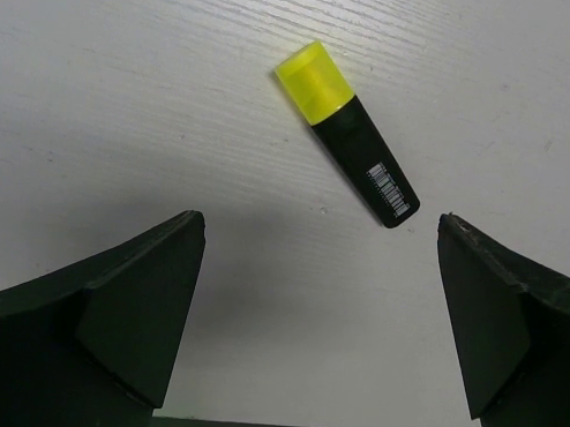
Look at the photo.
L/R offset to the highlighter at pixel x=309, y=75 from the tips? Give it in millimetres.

7 mm to the left

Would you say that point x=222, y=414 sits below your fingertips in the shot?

yes

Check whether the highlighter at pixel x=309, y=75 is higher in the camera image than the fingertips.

yes

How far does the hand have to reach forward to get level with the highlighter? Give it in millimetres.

89 mm

